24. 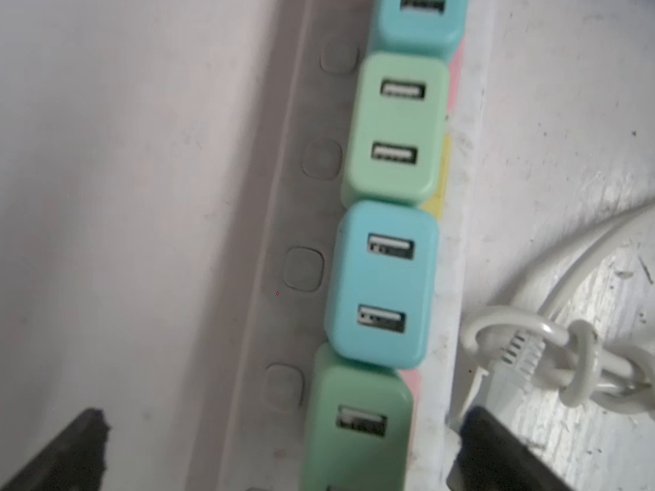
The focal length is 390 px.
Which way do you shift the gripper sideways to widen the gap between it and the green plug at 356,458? Left
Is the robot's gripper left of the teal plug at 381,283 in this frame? Yes
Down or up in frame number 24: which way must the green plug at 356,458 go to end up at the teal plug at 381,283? Up
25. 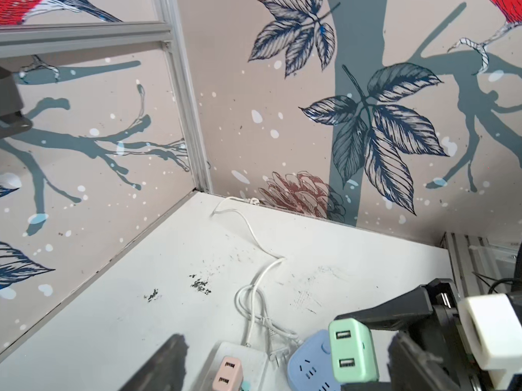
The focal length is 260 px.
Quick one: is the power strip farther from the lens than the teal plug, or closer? Farther
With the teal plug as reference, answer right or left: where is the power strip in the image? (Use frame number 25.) Left
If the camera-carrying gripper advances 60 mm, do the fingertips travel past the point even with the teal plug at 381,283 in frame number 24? Yes
